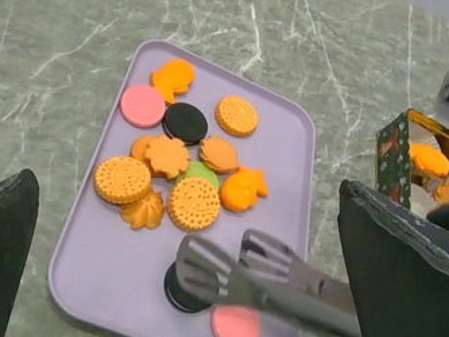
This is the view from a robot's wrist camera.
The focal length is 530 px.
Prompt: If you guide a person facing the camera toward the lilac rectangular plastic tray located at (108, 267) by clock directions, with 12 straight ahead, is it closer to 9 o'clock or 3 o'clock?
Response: 3 o'clock

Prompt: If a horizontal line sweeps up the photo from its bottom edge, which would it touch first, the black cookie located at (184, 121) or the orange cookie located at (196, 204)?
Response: the orange cookie

